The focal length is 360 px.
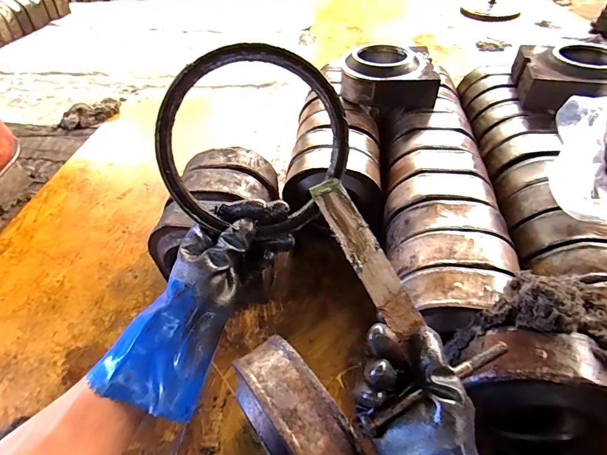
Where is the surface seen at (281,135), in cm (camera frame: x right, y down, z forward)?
(-9.9, -41.8, 162.6)

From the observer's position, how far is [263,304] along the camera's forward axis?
103.1 cm

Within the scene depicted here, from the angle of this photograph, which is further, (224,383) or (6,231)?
(6,231)

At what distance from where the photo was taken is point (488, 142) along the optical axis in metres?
1.107

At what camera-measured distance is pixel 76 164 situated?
1.629m

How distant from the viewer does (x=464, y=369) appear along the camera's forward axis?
33.1cm

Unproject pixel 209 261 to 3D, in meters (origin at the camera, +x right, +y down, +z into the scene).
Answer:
(-0.096, 0.035, 0.365)

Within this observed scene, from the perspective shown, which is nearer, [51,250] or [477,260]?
[477,260]

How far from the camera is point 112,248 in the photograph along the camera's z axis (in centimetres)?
120.3

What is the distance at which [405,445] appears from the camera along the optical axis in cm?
29.4

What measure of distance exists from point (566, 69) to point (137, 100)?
6.496 ft

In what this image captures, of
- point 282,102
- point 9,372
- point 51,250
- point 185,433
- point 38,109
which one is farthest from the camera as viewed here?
point 38,109

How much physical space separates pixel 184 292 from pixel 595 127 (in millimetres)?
1120

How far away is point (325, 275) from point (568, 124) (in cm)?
81.7

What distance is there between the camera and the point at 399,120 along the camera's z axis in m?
1.202

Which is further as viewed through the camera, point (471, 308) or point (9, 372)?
point (9, 372)

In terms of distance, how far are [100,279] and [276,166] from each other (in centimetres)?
77.6

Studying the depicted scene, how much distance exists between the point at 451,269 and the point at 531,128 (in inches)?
25.71

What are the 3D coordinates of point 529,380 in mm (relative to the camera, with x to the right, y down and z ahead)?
(358, 242, 566)

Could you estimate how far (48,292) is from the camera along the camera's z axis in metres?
1.080

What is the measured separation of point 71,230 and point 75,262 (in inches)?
6.69

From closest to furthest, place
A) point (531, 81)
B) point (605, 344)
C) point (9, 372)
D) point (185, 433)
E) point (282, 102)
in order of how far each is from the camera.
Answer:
point (605, 344) < point (185, 433) < point (9, 372) < point (531, 81) < point (282, 102)

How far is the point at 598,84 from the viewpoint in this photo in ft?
3.352
